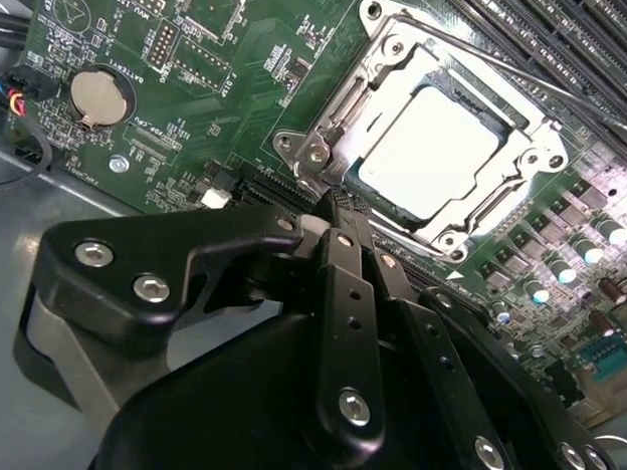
the point at (324,44) camera range: 14 centimeters
the point at (258,424) depth value: 6 centimeters
farther from viewpoint the point at (377,422) vs the point at (237,187): the point at (237,187)
depth at the point at (98,369): 6 centimeters
estimated 3D distance, the point at (377,422) to the point at (99,71): 14 centimeters
the point at (148,33) to the point at (324,44) straight line: 6 centimeters
the point at (237,187)–the point at (258,424) distance: 11 centimeters
